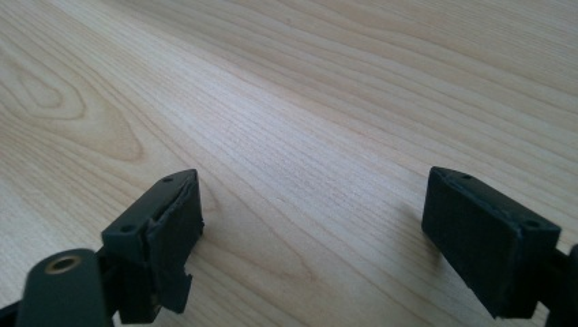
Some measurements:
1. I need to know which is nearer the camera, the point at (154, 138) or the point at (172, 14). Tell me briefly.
The point at (154, 138), it seems.
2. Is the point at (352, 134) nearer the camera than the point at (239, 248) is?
nope
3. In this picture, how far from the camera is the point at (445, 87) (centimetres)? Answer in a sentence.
That's 13.5 centimeters.
